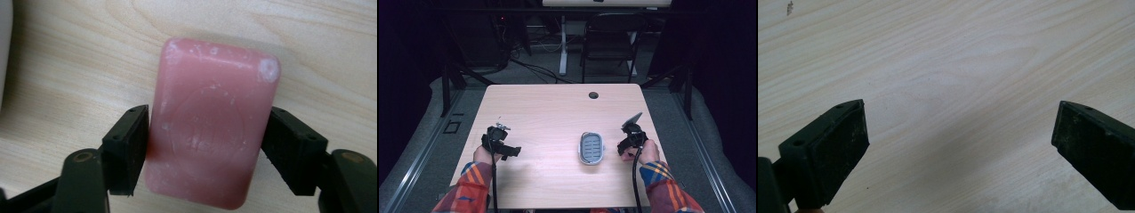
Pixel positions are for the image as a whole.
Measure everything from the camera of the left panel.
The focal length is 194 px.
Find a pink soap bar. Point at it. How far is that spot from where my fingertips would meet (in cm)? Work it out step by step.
Where the fingertips would meet: at (203, 117), depth: about 11.2 cm
Pink soap bar: at (212, 120), depth: about 7.3 cm
Forward = object depth - fingertip depth = 7.3 - 11.2 = -3.9 cm
Right of the fingertips: about 0.0 cm
Down from the fingertips: about -0.1 cm
Distance = sqrt(forward^2 + right^2 + down^2) = sqrt((-3.9)^2 + 0.0^2 + (-0.1)^2) = 3.9 cm
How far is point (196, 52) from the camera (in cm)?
6.9
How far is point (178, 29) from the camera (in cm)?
10.6
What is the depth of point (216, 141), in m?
0.075
